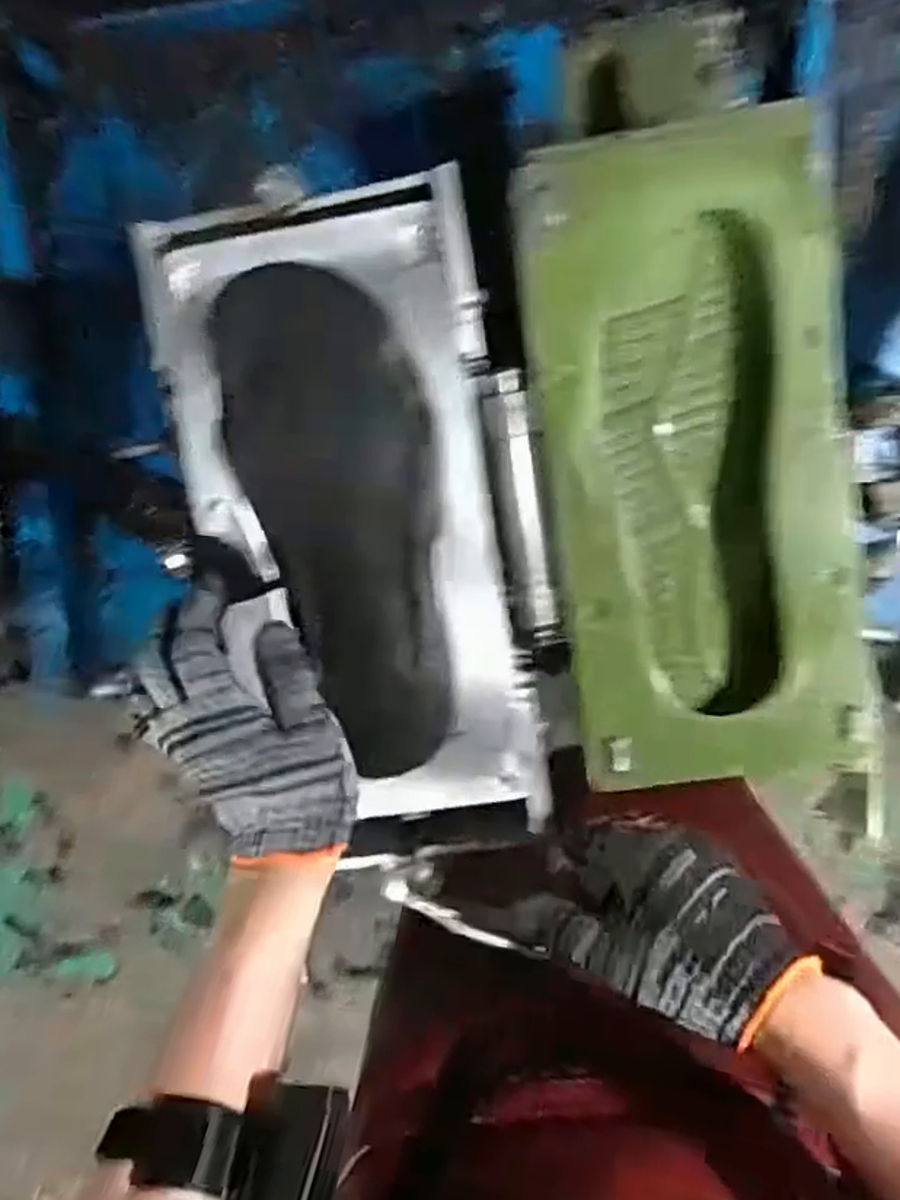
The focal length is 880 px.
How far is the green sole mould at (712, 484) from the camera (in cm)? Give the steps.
Edge pixels: (664, 123), (729, 776)
True span ≈ 38.0 cm
Apparent span = sqrt((729 - 664)^2 + (776 - 123)^2) = 656 px
Depth = focal length * true span / apparent span = 880 * 38.0 / 656 = 51.0 cm
